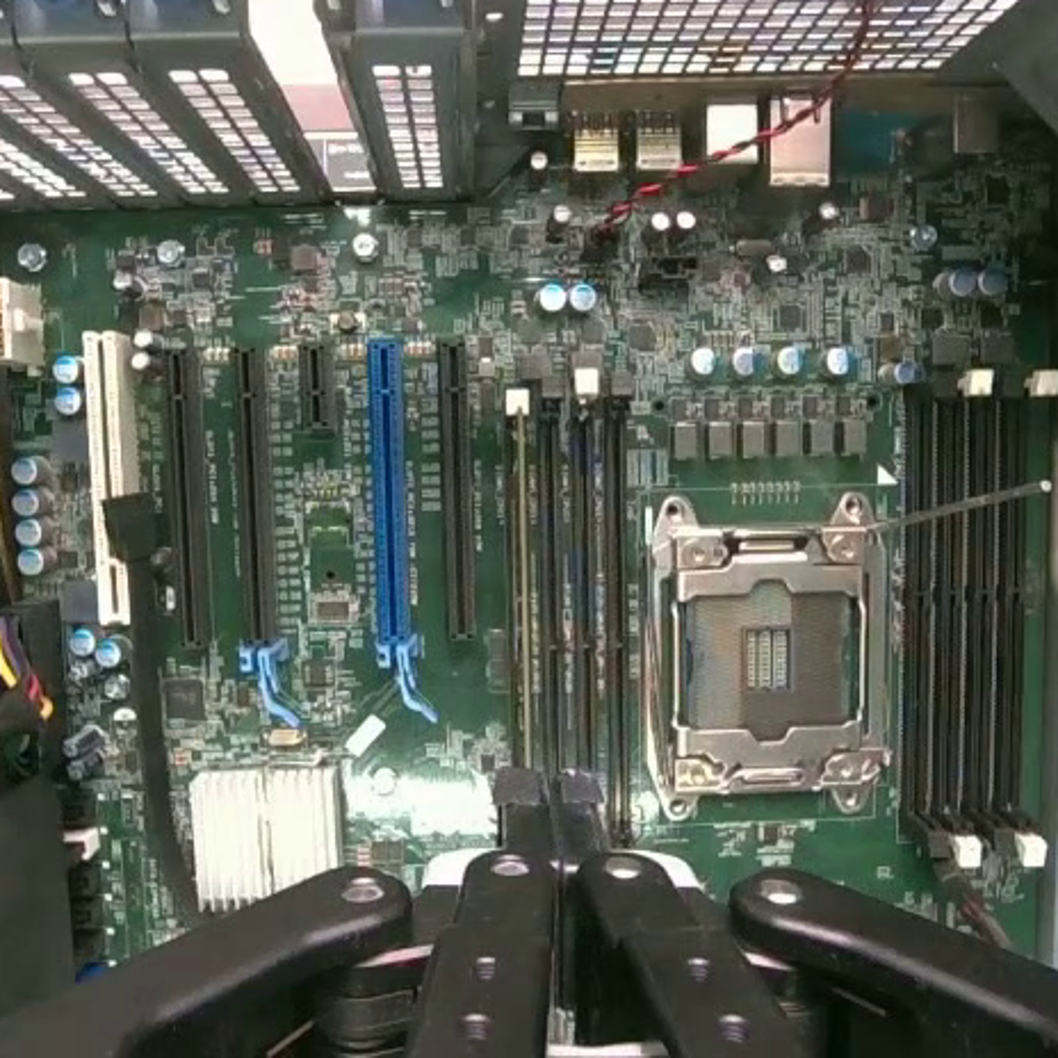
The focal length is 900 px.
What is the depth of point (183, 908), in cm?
28.2
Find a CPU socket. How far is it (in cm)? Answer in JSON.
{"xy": [764, 619], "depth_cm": 28.1}
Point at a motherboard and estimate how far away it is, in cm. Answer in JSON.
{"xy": [527, 482], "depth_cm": 27.8}
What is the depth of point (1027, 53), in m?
0.213
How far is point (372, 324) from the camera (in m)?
0.275
